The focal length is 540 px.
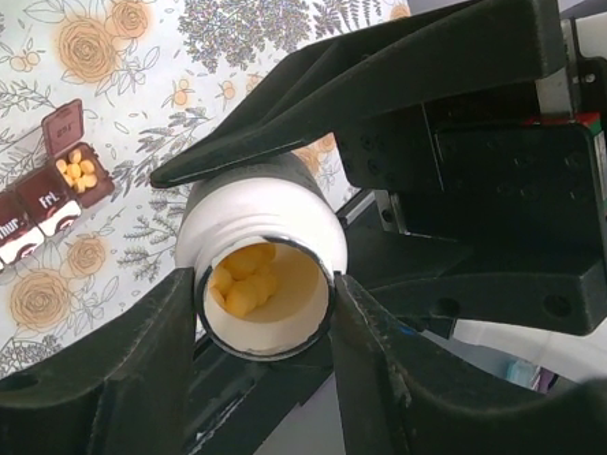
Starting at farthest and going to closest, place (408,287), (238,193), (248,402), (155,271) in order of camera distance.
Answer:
(248,402), (155,271), (408,287), (238,193)

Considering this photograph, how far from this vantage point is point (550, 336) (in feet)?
1.340

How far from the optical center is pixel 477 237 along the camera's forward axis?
0.609 ft

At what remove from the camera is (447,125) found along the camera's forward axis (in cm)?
17.5

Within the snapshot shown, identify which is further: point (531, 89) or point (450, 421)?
point (531, 89)

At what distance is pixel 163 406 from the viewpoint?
9.3 centimetres

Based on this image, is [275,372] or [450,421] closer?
[450,421]

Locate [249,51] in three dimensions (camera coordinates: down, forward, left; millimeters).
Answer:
(-150, 451, 46)

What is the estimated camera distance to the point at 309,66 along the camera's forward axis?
0.183m

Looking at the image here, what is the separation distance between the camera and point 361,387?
8.7 centimetres

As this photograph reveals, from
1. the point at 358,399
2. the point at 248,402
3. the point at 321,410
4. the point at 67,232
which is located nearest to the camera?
the point at 358,399

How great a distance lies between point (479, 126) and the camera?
16.7cm

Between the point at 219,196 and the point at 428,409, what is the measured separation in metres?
0.104

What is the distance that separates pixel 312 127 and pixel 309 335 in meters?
0.060

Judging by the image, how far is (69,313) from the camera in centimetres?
35.9

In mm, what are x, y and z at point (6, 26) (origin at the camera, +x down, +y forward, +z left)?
(-124, 316, 184)

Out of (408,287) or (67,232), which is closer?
(408,287)

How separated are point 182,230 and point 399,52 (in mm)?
76

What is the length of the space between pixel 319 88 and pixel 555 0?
6.9 centimetres

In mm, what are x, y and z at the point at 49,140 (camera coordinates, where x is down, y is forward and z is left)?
(-51, 305, 149)

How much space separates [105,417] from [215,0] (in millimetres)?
418

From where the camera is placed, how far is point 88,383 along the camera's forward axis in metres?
0.071
